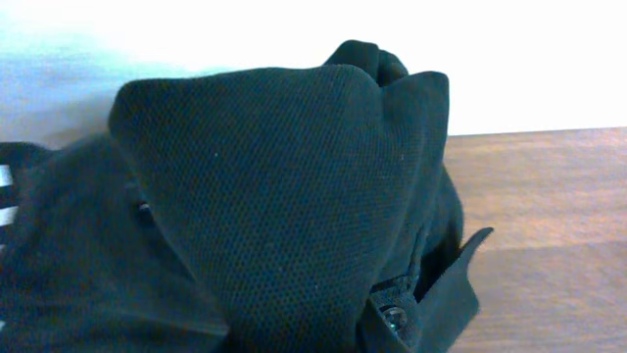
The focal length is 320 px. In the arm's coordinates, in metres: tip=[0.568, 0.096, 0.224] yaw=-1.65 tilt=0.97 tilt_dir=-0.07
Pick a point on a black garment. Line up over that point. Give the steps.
Black garment: at (274, 196)
Where the gripper would land: (310, 289)
Offset right in the picture ≈ -0.008 m
Offset up in the picture ≈ 0.012 m
Picture right, in the arm's axes = (cos(yaw), sin(yaw)) = (cos(-1.65), sin(-1.65)) = (-0.079, -0.997)
Picture up, in the arm's axes = (-sin(yaw), cos(yaw)) = (0.997, -0.079)
Move = offset right × picture right + offset up × picture up = -0.008 × (-0.079, -0.997) + 0.012 × (0.997, -0.079) = (0.013, 0.007) m
Target = tip + move = (0.568, 0.096) + (0.013, 0.007) = (0.581, 0.103) m
Length of the move = √(0.013² + 0.007²) = 0.015 m
Lined up before moving (within 0.02 m)? 0.015 < 0.02, so yes
